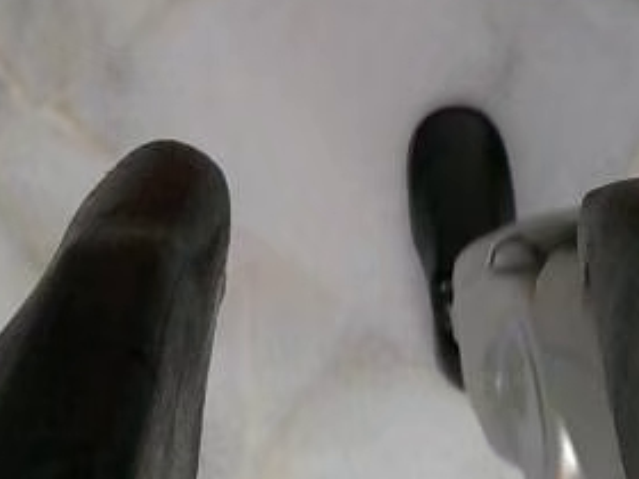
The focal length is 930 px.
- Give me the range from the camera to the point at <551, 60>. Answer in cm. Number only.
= 61.2
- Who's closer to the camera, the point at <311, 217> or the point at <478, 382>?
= point at <478, 382>
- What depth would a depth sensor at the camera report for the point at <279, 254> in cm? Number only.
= 64.9
